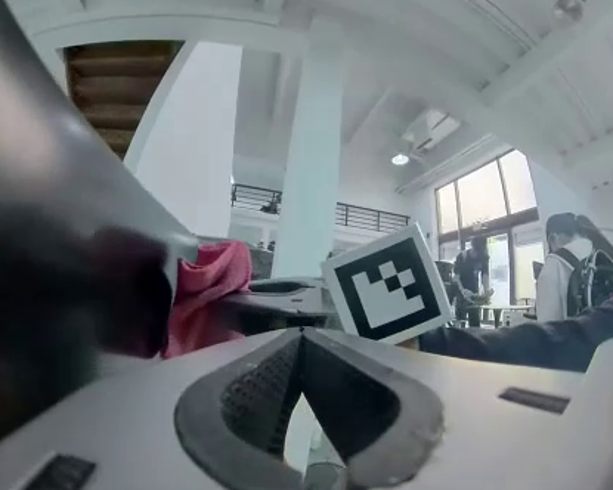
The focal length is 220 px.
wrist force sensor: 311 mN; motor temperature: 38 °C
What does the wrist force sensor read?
The wrist force sensor reads 311 mN.
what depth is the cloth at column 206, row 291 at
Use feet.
roughly 0.6 feet
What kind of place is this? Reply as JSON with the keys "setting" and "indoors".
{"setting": "large open room with a high white ceiling and tall windows", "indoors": true}
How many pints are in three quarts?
Six pints
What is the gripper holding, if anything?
Nothing that can be seen
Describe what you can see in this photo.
A cube with a black and white square marker pattern is in view beyond the gripper, with a dark-sleeved arm beside it and a pinkish-red cloth to the left. Behind them is a bright room with high white ceilings, a railing on an upper level and tall windows. A few people are in the background on the right.
